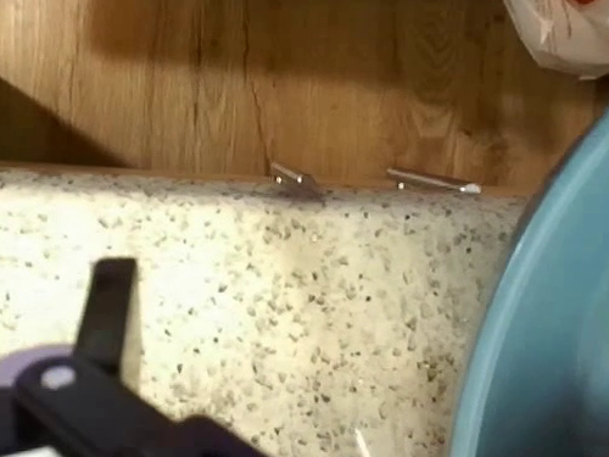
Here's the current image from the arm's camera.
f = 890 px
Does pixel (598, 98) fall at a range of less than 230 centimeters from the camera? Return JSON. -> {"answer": true}
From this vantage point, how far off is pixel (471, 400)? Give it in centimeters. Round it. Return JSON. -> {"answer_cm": 21}
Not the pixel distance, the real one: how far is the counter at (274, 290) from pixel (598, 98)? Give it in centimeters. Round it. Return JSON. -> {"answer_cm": 97}
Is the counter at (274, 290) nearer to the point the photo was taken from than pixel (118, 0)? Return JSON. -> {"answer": true}
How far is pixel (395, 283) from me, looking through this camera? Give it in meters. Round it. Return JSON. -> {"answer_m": 0.33}
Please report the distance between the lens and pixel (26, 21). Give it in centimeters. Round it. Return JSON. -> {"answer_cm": 110}
